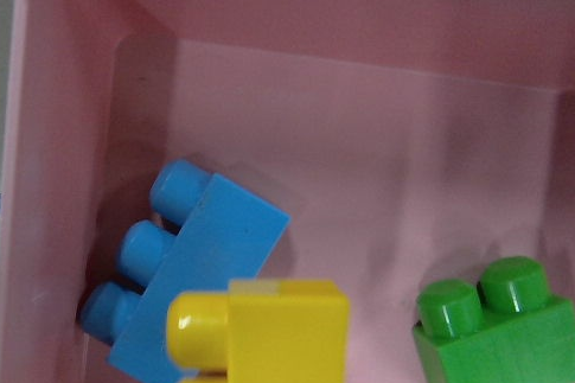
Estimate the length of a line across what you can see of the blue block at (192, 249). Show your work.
True size ≈ 9.5 cm
Opposite edges: (122, 369), (233, 182)
Apparent size = √((233 - 122)² + (369 - 182)²) = 217 px
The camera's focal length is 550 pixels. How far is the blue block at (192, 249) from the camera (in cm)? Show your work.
Distance = focal length × true size / apparent size = 550 × 9.5 / 217 = 24.1 cm
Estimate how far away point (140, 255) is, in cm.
24.4
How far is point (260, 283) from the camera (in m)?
0.185
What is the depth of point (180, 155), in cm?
26.1
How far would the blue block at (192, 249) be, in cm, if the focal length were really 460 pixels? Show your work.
Distance = focal length × true size / apparent size = 460 × 9.5 / 217 = 20.1 cm
